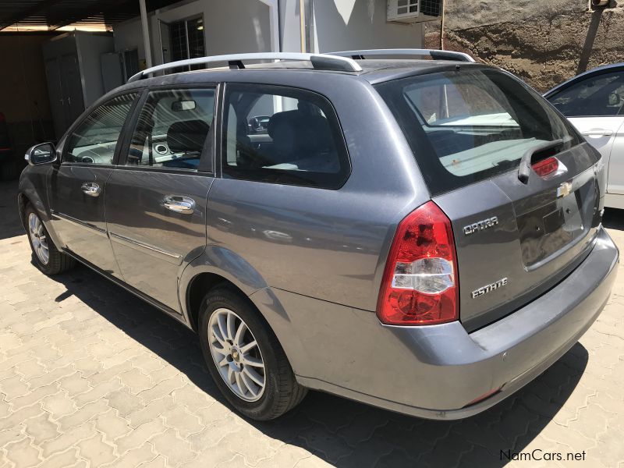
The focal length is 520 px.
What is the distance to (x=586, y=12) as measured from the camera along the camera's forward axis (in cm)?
830

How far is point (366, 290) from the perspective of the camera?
6.36 ft

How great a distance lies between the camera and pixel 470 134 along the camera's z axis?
2355mm

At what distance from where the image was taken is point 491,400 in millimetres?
1989

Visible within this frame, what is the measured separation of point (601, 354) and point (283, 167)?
226 centimetres

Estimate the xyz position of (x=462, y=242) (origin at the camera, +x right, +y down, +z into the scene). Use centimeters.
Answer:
(55, 3, 189)

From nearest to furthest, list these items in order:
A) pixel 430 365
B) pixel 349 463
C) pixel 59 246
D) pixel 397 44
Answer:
pixel 430 365, pixel 349 463, pixel 59 246, pixel 397 44

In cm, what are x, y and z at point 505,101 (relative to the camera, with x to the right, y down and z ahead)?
(99, -68, 267)

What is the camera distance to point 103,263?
3645 millimetres

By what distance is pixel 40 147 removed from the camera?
414 cm

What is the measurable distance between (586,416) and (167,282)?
7.54ft

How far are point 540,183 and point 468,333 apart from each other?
2.45ft

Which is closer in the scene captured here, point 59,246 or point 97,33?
point 59,246

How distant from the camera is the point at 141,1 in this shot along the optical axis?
8508 millimetres

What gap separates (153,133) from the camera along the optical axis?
3.19m

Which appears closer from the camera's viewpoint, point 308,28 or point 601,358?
point 601,358

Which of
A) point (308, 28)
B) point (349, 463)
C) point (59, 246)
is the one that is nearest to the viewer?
point (349, 463)

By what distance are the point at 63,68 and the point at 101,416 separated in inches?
457

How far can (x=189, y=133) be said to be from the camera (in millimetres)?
2896

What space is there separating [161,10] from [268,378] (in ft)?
31.1

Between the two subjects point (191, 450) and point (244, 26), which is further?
point (244, 26)

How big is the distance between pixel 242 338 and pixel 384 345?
900 mm

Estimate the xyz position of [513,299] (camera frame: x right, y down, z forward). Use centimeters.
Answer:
(82, 26, 211)
